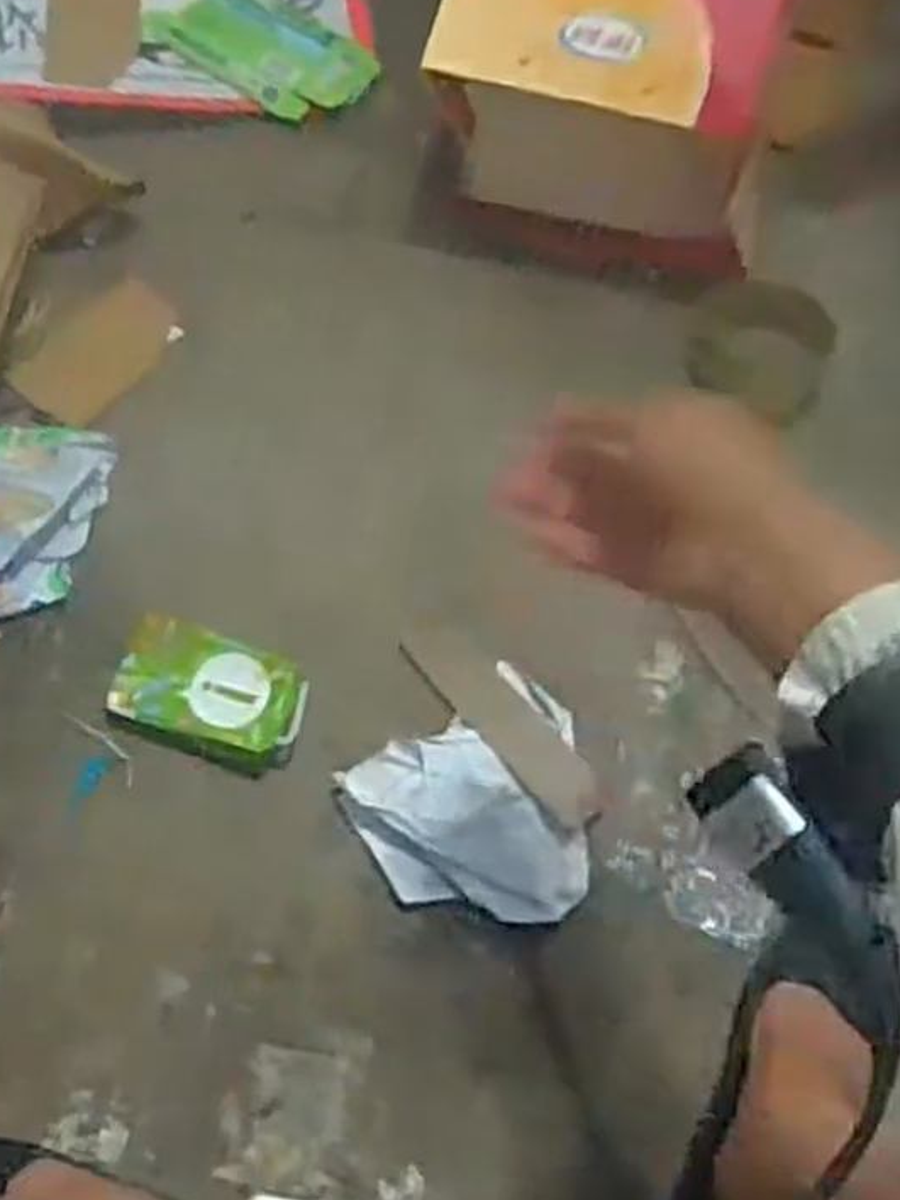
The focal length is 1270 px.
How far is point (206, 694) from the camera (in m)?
0.794
